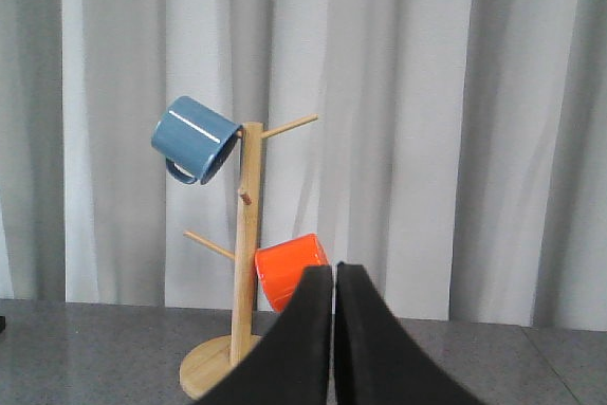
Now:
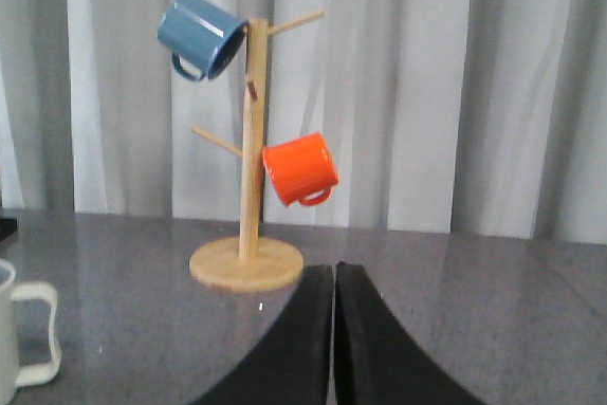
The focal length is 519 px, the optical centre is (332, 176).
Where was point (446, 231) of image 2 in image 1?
[445, 318]
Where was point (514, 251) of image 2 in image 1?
[515, 341]
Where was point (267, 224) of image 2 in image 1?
[261, 313]
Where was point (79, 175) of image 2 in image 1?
[70, 263]
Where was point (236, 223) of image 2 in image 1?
[229, 311]
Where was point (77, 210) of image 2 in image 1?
[68, 300]
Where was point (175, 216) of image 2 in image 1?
[167, 305]
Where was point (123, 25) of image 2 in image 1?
[118, 116]
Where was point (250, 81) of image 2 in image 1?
[243, 193]
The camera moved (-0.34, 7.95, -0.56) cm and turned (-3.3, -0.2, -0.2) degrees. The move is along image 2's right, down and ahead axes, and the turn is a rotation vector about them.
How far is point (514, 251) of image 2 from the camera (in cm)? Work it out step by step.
Match in image 1: (515, 341)
Lens distortion: small
Without the rotation = (515, 341) rotated by (3.3, 0.2, 0.2) degrees = (513, 309)
Shift in y = 309 - 251 = 58 px
Pixels from centre = 309 - 176 = 133 px
Depth = (focal length × move down - pixels from centre × move ahead) / shift = (519 × 7.95 - 133 × (-0.56)) / 58 = (4126.05 - (-74.48)) / 58 = 4200.53 / 58 = 72.4 cm
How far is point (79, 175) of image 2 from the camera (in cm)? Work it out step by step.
Match in image 1: (70, 263)
Lens distortion: small
Without the rotation = (70, 263) rotated by (3.3, 0.2, 0.2) degrees = (74, 232)
Shift in y = 232 - 175 = 57 px
Pixels from centre = 232 - 176 = 56 px
Depth = (focal length × move down - pixels from centre × move ahead) / shift = (519 × 7.95 - 56 × (-0.56)) / 57 = (4126.05 - (-31.36)) / 57 = 4157.41 / 57 = 72.9 cm
